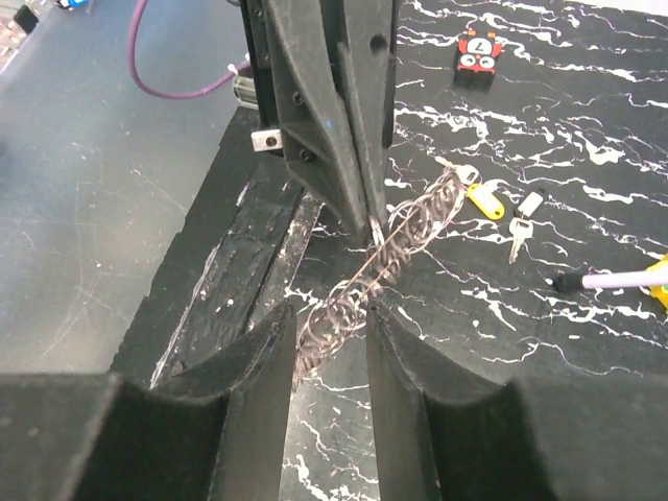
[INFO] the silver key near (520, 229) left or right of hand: right
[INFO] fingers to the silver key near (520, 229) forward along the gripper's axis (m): 0.228
